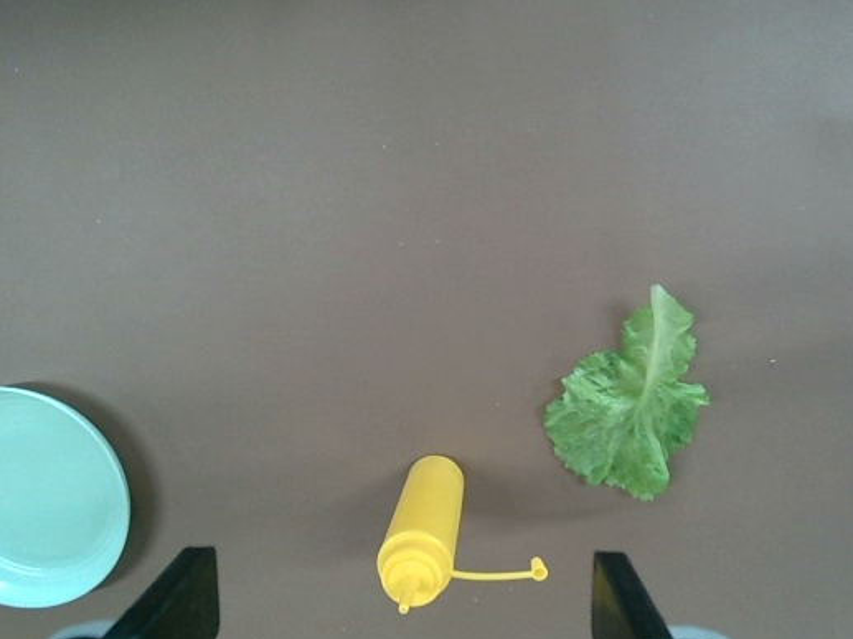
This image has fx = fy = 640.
If the end effector travels 400 mm straight along where it's pointed, does it stop short of the leaf? Answer yes or no.
No
Tell me how far the end effector's fingertips are from the yellow squeeze bottle. Give it in mm. A rough figure will do. Answer in a sentence.
From the fingertips, the distance to the yellow squeeze bottle comes to 234 mm.
Relative to my fingertips, how far to the side is the leaf (mm)? A rough figure will do. Answer in a sentence.
The left/right displacement of the leaf relative to the tool tip is 146 mm to the right.
